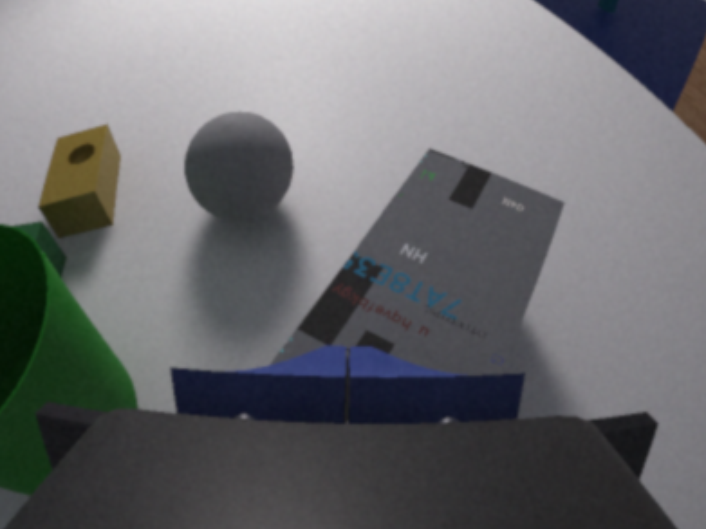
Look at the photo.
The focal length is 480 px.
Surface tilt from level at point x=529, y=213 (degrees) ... 0
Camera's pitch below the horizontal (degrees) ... 54
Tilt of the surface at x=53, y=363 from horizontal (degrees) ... 88
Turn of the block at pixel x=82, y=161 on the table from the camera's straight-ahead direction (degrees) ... 15
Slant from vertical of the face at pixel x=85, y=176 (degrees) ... 90
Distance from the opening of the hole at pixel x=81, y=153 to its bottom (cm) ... 0.8
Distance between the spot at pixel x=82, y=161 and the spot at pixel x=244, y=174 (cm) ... 14.6
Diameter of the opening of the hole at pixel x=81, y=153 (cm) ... 2.2
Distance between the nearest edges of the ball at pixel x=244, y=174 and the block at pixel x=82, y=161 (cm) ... 6.2
